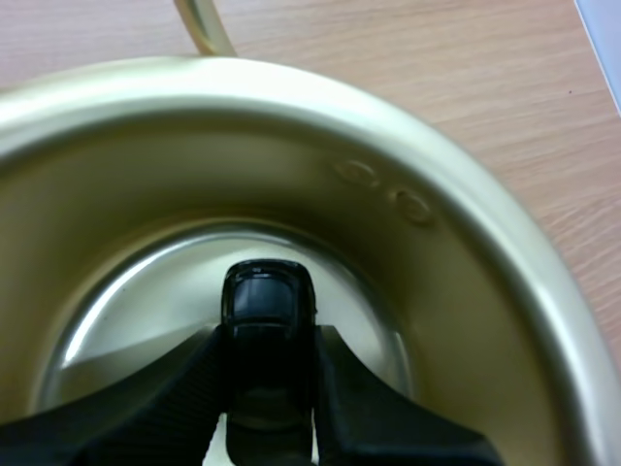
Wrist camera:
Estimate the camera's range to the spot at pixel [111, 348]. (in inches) 4.7 in
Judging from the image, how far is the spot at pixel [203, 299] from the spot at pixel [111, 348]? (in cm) 3.2 cm
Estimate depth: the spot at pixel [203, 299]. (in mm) 126 mm
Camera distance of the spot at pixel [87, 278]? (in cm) 11.7 cm
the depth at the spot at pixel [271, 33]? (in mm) 142 mm
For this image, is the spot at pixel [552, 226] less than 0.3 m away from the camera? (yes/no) yes
